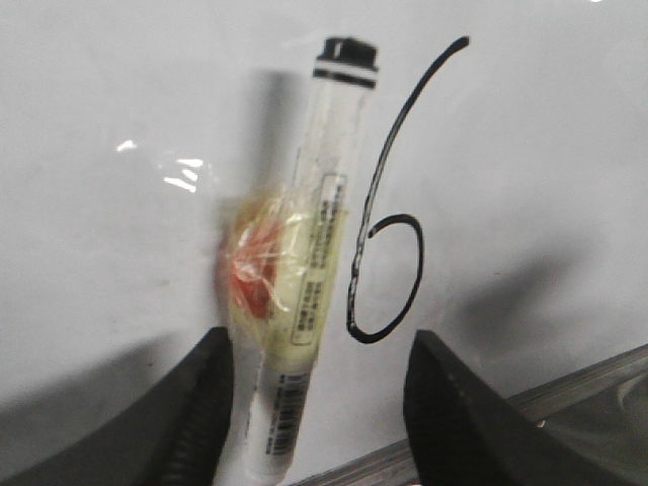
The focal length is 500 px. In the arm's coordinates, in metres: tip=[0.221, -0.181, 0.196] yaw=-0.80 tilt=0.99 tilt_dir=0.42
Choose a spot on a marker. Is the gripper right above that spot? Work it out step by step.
Marker: pixel (309, 273)
Going straight down, the gripper lands at: (299, 375)
Offset right in the picture ≈ -0.007 m, ignoring height (the point only appears right of the landing spot because of the viewpoint)
Offset up in the picture ≈ 0.020 m
Picture right, in the arm's axes = (cos(yaw), sin(yaw)) = (cos(-0.80), sin(-0.80)) = (0.697, -0.717)
Picture up, in the arm's axes = (-sin(yaw), cos(yaw)) = (0.717, 0.697)
Move = offset right × picture right + offset up × picture up = -0.007 × (0.697, -0.717) + 0.020 × (0.717, 0.697) = (0.009, 0.019) m
Goal = tip + move = (0.221, -0.181) + (0.009, 0.019) = (0.230, -0.162) m
Distance to move = √(0.009² + 0.019²) = 0.021 m
Lined up (within 0.02 m)? 0.021 ≥ 0.02, so no
